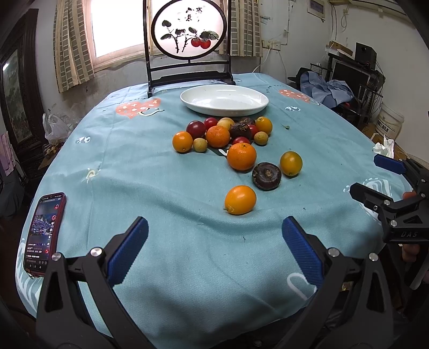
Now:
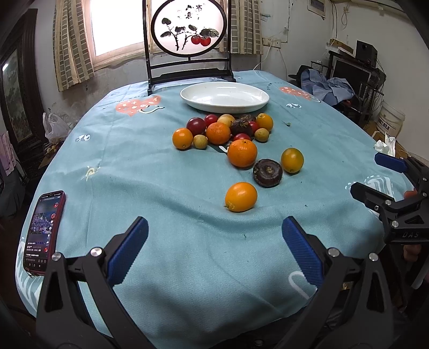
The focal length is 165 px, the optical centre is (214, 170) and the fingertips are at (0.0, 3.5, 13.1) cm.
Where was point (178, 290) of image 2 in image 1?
[179, 291]
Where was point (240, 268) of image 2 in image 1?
[239, 270]
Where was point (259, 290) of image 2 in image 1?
[258, 292]
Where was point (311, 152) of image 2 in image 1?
[309, 155]
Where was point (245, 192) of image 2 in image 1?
[244, 195]
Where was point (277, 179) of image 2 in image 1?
[275, 182]
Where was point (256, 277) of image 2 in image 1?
[255, 279]
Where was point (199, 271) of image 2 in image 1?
[200, 273]
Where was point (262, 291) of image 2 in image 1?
[261, 292]
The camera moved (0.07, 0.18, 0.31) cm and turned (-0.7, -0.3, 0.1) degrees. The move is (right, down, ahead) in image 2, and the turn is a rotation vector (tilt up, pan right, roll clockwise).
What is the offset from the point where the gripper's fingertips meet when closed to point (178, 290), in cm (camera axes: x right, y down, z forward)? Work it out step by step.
Match in image 1: (179, 291)
Lens distortion: too large to triangulate
Depth by eye ≈ 11.8 cm
Right of the camera ≈ -3.2 cm
Down from the camera ≈ 10.8 cm
Offset = (right, down, depth) − fingertips = (-3.2, 10.8, 11.8) − (0.0, 3.5, 13.1) = (-3.2, 7.3, -1.3) cm
Would the fingertips close on that exact spot? no
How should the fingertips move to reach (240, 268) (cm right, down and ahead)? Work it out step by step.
Match in image 1: (239, 270)
Lens distortion: too large to triangulate
Depth by eye ≈ 13.3 cm
Right of the camera ≈ 2.4 cm
Down from the camera ≈ 9.2 cm
Offset = (right, down, depth) − fingertips = (2.4, 9.2, 13.3) − (0.0, 3.5, 13.1) = (2.4, 5.7, 0.2) cm
Would the fingertips close on that exact spot? no
